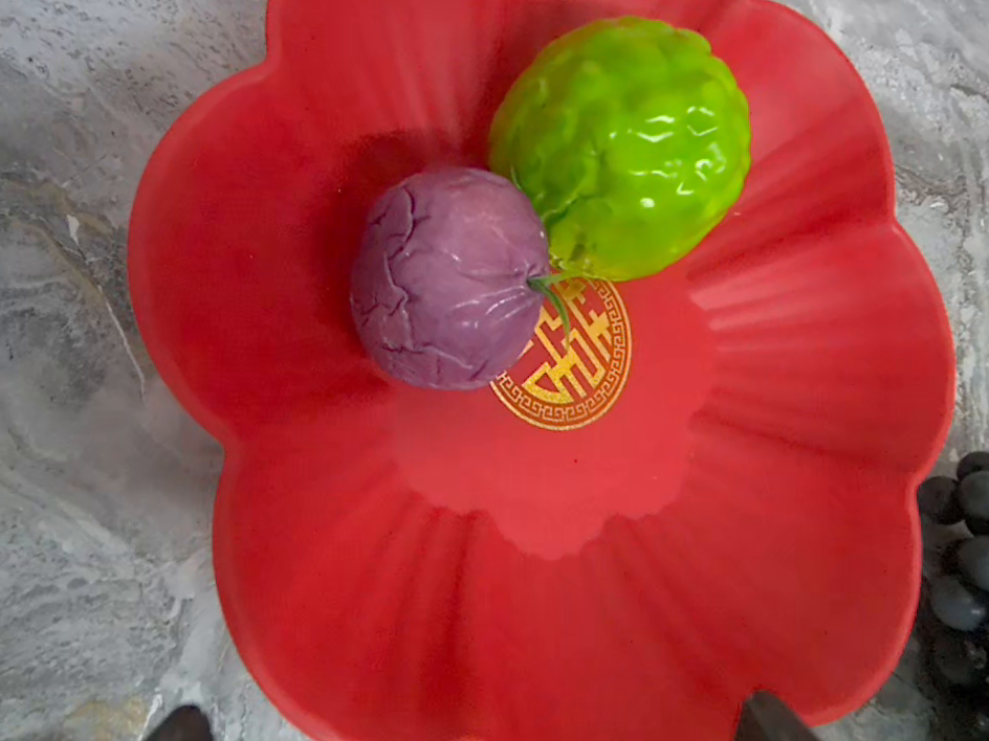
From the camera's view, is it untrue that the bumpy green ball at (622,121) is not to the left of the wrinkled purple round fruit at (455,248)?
no
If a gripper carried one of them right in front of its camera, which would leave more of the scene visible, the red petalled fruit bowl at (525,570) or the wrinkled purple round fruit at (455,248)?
the wrinkled purple round fruit
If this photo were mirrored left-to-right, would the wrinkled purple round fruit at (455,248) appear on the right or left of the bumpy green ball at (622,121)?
right
